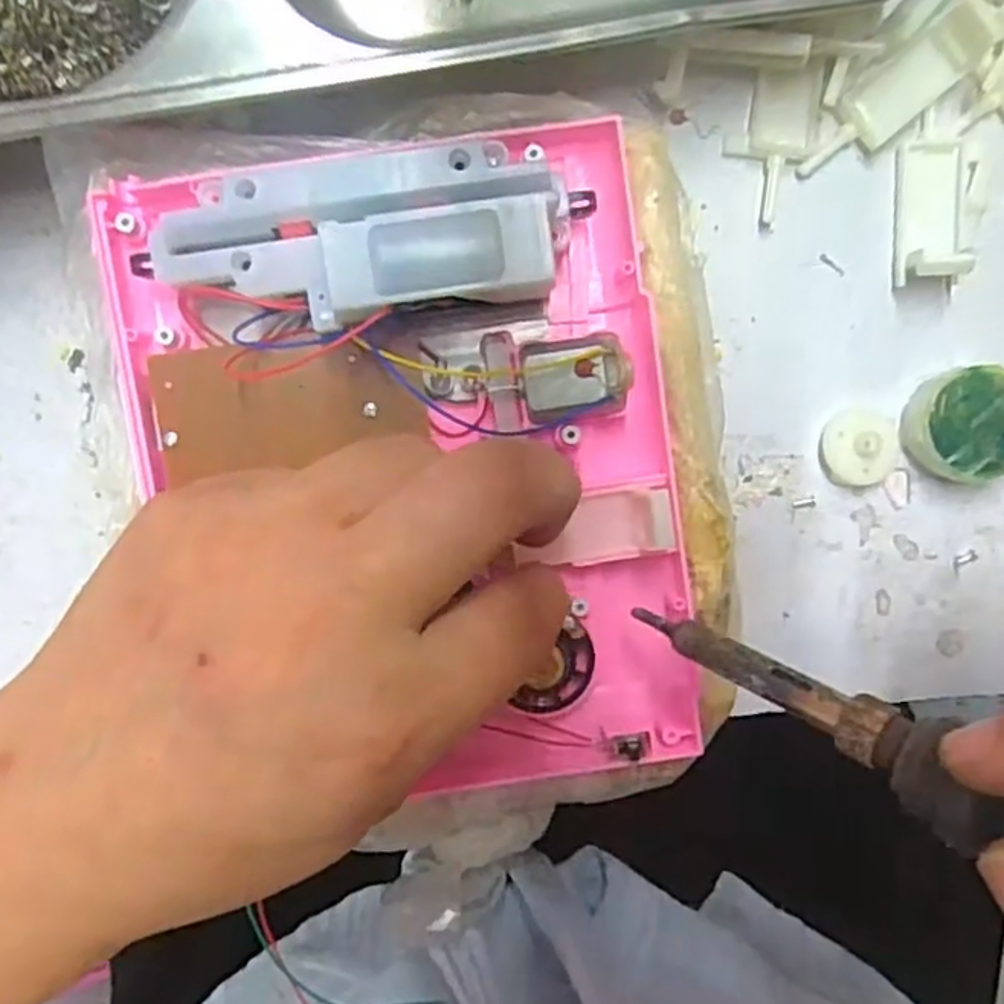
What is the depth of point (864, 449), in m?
0.25
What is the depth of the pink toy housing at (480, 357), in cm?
21.8
